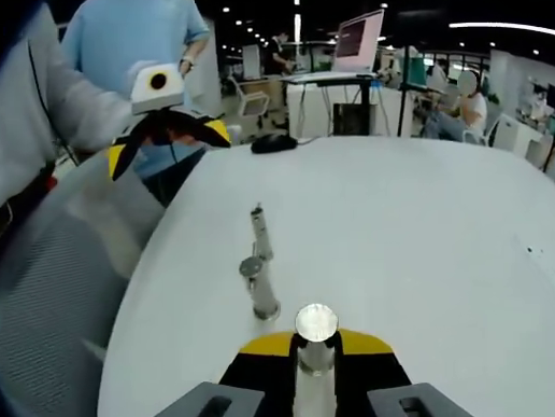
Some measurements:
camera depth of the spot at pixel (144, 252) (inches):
11.4
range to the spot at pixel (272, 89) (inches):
128.0
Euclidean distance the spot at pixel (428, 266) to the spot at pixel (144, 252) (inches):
14.7
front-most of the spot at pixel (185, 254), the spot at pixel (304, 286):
spot at pixel (304, 286)
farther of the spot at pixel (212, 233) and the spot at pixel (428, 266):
spot at pixel (212, 233)
